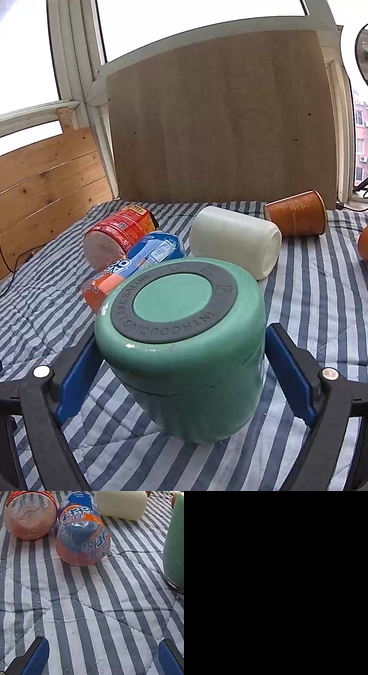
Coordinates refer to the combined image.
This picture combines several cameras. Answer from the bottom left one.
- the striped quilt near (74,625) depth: 175 millimetres
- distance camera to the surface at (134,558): 257 millimetres
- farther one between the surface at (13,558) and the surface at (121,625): The surface at (13,558)
